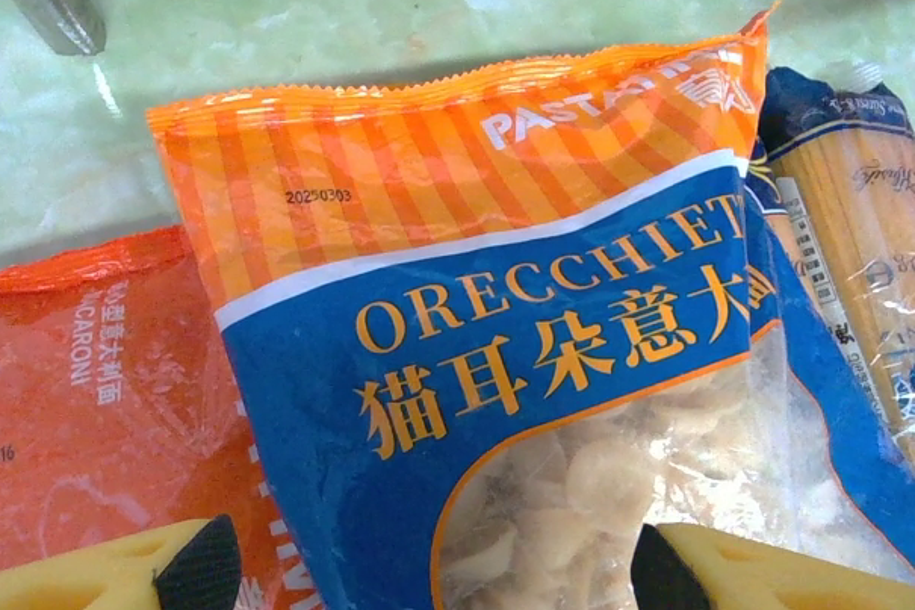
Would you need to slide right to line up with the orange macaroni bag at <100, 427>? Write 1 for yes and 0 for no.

0

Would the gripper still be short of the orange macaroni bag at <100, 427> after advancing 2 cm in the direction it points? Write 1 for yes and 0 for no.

1

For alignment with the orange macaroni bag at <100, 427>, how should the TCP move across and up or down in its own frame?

8.4 cm to the left, then 2.1 cm down

